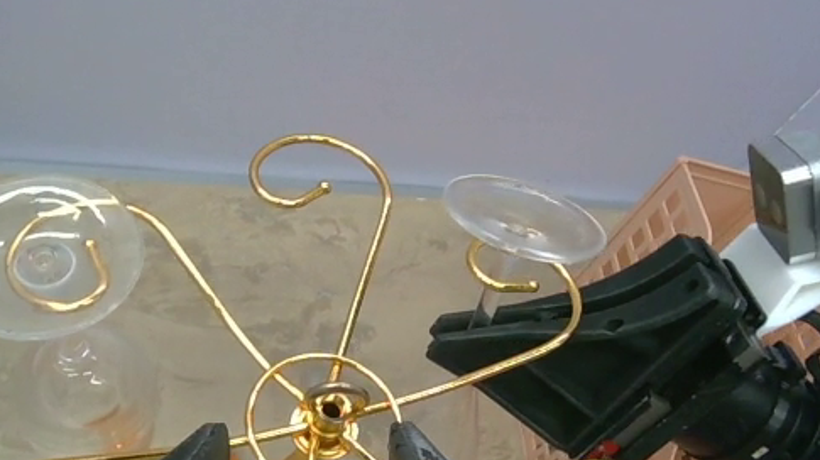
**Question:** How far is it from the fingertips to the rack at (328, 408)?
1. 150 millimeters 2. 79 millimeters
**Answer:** 2

